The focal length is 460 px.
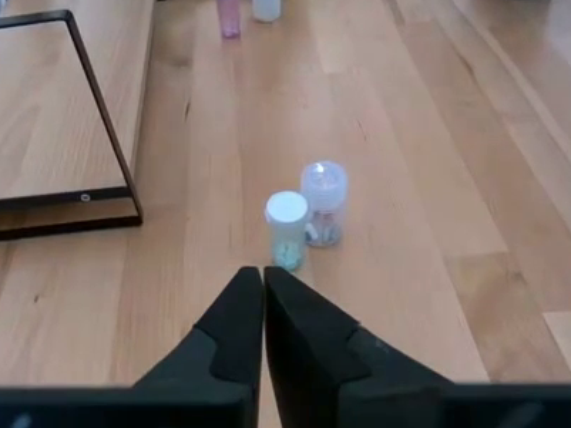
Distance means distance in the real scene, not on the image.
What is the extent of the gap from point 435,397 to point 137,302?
31.4cm

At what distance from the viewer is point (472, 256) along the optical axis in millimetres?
349

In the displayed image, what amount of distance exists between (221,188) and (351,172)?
0.11 metres

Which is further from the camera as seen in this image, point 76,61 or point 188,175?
point 76,61

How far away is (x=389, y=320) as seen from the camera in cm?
31.8

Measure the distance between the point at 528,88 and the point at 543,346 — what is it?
27.0cm

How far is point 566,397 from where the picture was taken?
0.123ft

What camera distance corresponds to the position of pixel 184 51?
21.05 inches

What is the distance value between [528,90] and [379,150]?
0.17 m

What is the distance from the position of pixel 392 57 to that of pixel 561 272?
280 mm

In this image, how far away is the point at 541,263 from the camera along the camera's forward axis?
1.131 ft

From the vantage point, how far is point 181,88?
0.49m

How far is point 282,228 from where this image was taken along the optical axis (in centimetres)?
29.9

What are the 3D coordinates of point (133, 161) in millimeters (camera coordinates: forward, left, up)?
(363, 125, 43)

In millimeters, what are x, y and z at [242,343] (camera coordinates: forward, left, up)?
(67, 6, -19)

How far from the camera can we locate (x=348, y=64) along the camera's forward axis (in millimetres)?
505

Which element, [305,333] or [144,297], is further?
[144,297]

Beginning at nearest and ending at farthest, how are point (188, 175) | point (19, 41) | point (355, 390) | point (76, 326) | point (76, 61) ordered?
1. point (355, 390)
2. point (76, 326)
3. point (188, 175)
4. point (76, 61)
5. point (19, 41)

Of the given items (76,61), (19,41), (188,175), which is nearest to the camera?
(188,175)

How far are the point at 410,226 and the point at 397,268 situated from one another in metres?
0.04

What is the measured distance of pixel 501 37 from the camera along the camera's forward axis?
52.8 cm

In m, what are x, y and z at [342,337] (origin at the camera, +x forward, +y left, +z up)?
(0.070, -0.008, -0.018)

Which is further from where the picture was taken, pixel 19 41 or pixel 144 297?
pixel 19 41
